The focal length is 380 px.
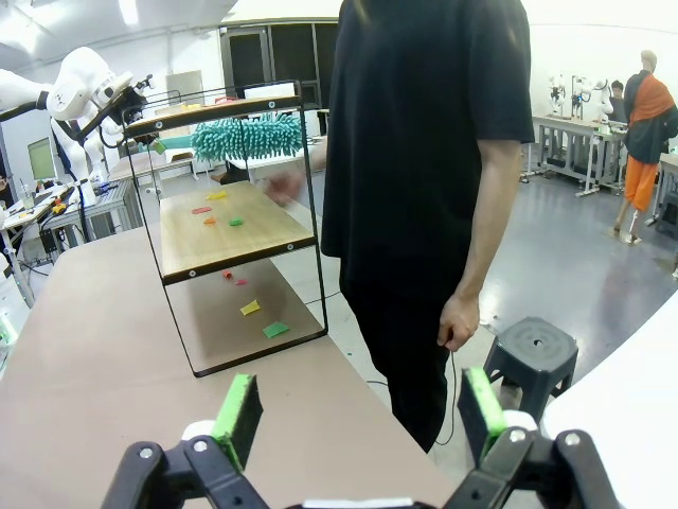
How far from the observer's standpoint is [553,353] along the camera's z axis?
3.475ft

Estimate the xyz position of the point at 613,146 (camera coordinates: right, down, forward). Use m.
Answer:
(3.065, -1.334, 3.349)

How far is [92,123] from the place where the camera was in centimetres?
68.6

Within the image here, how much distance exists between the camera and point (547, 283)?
85.03 inches

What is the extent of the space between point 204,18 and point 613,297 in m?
6.197

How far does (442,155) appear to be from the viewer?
1.725ft

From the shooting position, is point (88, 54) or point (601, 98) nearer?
point (88, 54)

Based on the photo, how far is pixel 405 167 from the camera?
551 mm

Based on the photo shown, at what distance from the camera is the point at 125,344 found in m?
0.576

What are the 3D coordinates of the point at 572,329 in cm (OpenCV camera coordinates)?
(123.6, 33.6, 175.3)

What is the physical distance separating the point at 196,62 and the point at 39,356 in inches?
237.44

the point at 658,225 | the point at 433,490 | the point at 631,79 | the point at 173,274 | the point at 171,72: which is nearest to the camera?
the point at 433,490

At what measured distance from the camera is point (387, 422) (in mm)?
416

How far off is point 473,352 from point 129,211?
2.278 m

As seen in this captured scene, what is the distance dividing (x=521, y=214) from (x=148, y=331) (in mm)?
3321

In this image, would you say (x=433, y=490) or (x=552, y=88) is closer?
(x=433, y=490)

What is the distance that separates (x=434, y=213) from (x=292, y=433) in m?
0.371

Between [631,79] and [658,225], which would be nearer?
[631,79]

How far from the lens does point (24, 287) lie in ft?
6.081

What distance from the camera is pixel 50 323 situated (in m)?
0.637

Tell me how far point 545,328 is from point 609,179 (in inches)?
139.32

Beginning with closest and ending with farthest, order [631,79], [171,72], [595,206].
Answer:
[631,79], [595,206], [171,72]

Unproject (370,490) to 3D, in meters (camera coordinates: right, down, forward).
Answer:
(0.030, 0.225, 0.337)
